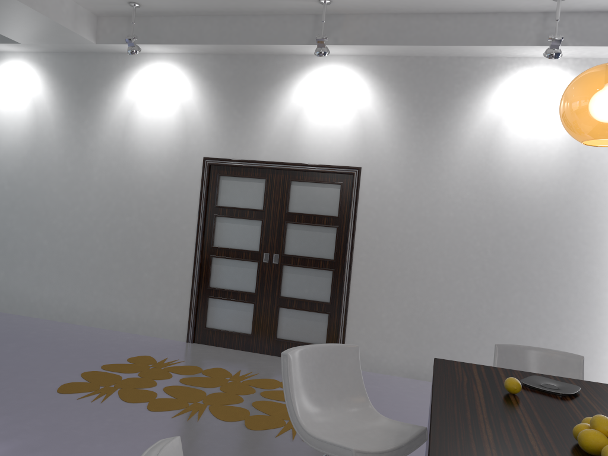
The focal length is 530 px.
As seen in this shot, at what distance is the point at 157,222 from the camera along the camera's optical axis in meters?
5.95

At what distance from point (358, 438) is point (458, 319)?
9.64 ft

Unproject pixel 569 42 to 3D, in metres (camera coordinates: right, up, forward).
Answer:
(2.34, 1.63, 4.63)

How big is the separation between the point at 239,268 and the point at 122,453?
9.28 ft

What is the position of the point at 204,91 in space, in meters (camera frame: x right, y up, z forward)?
(-1.10, 1.52, 5.83)

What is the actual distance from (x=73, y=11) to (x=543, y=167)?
4.96 metres

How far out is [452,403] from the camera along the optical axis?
2.07 metres

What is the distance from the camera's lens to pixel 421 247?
5213 mm

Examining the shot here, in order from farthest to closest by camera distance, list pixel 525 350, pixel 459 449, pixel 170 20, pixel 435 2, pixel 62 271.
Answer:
1. pixel 62 271
2. pixel 170 20
3. pixel 435 2
4. pixel 525 350
5. pixel 459 449

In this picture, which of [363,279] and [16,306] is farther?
[16,306]

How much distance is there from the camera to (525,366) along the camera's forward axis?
324cm

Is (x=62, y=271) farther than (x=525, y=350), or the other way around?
(x=62, y=271)

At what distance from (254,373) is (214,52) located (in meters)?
3.41

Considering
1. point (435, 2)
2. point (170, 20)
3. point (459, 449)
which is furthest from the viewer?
point (170, 20)

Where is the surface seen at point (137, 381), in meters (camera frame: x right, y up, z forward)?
(-1.38, -1.27, 4.36)

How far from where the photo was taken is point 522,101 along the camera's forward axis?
4998mm

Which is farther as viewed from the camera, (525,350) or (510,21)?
(510,21)

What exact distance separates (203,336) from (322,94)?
2920mm

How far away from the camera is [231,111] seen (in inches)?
226

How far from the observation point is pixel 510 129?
16.5ft

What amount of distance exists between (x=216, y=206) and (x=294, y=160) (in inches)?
39.9

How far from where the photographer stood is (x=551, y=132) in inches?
194

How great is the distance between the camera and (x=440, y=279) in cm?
516
